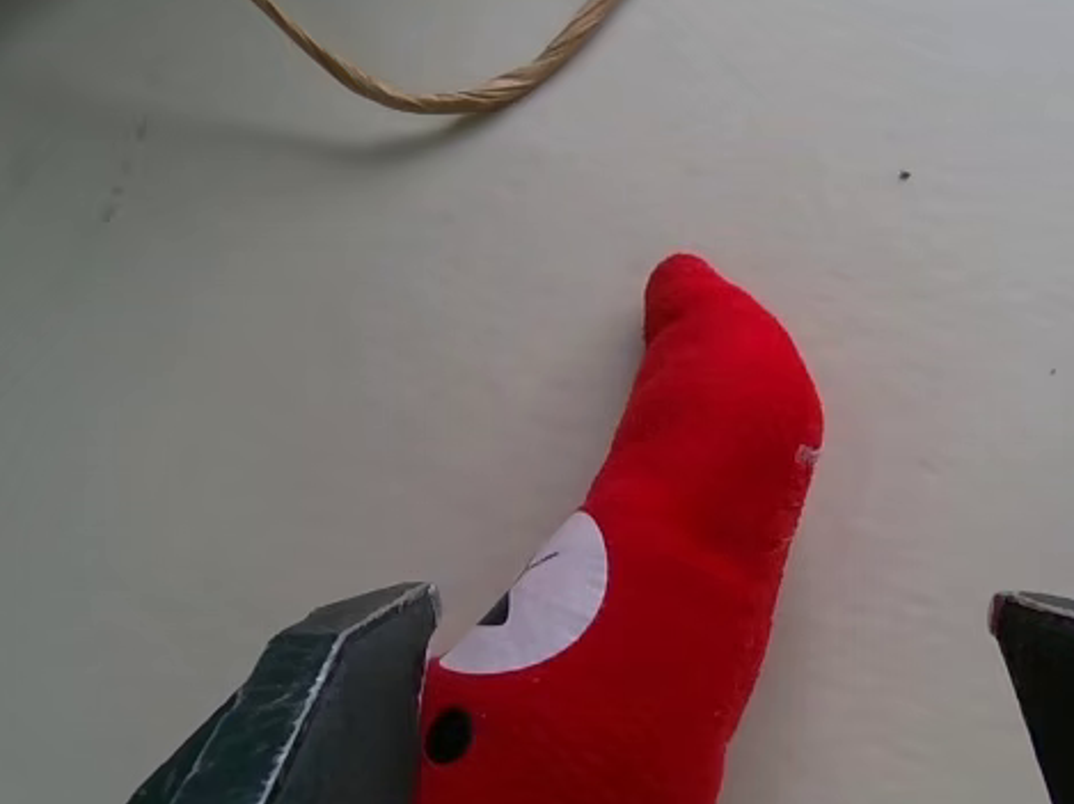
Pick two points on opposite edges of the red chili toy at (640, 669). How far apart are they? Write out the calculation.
Physical size ≈ 3.6 cm
Edges: (485, 619), (745, 703)
Size in pixels = √((745 − 485)² + (703 − 619)²) = 273 px
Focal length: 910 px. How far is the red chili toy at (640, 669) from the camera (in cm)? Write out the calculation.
Depth = focal length × physical size / size in pixels = 910 × 3.6 / 273 = 12.0 cm
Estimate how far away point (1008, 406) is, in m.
0.147
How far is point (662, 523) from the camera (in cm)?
12.1
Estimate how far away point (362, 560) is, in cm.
14.7
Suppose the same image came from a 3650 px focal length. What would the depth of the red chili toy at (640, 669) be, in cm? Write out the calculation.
Depth = focal length × physical size / size in pixels = 3650 × 3.6 / 273 = 48.1 cm
